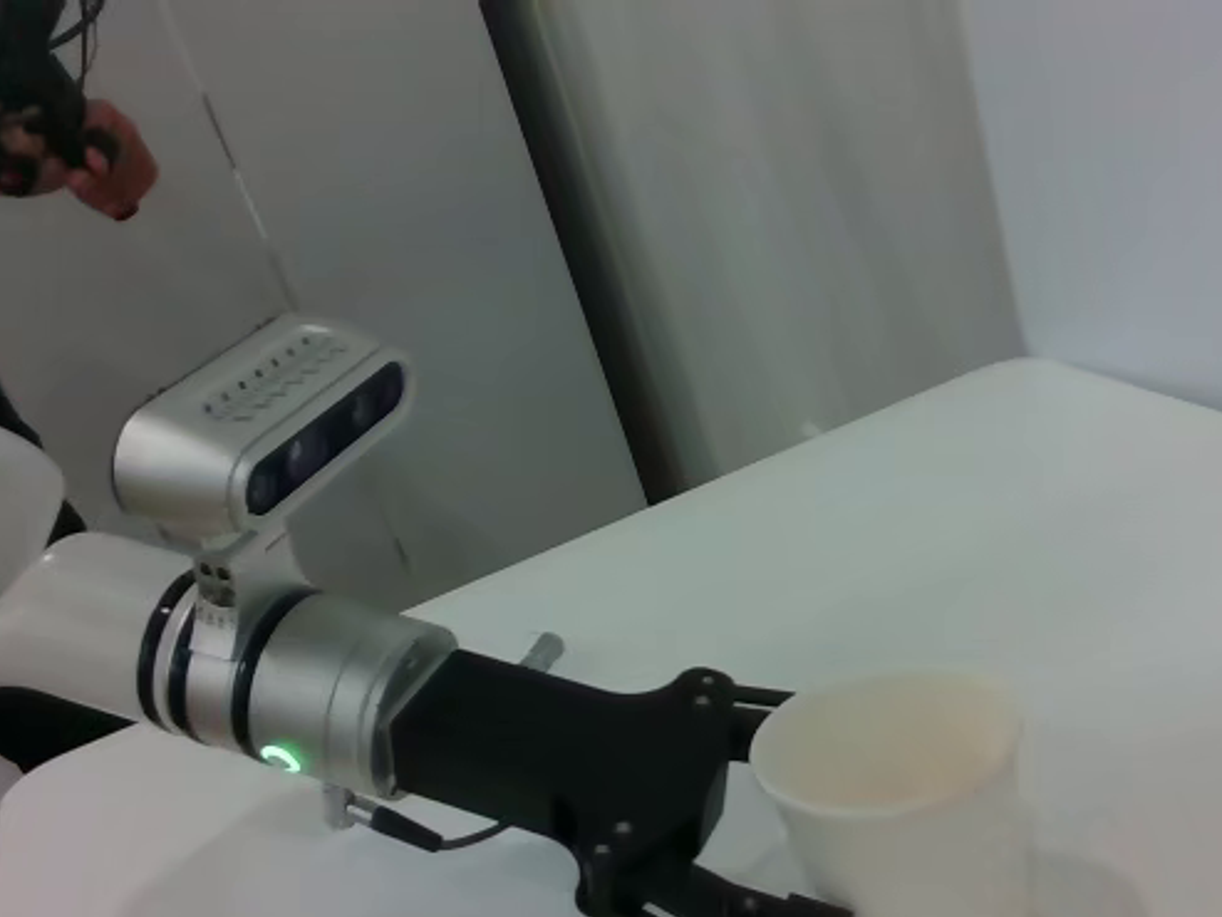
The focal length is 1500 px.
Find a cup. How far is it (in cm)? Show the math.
Pixel: (905, 831)
Edge pixels: (801, 863), (1033, 839)
Apparent size = sqrt((1033 - 801)^2 + (863 - 839)^2) = 233 px
Real size: about 6.5 cm
Depth = focal length * real size / apparent size = 1500 * 6.5 / 233 = 41.8 cm
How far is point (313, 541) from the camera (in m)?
2.17
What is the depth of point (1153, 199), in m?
0.71
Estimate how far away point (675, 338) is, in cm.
206.1
